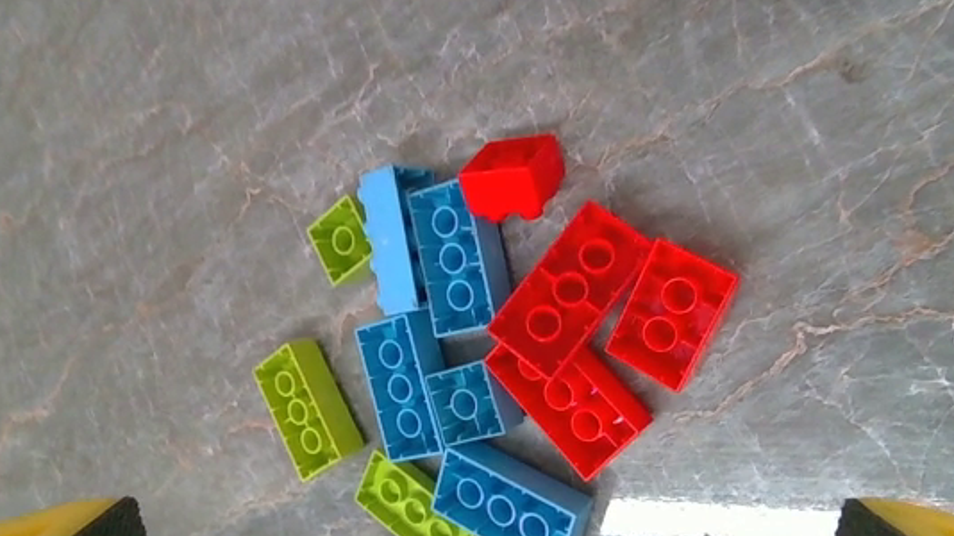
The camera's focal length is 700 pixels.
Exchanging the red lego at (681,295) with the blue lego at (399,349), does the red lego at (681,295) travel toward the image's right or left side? left
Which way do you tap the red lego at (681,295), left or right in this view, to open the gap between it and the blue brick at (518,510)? right
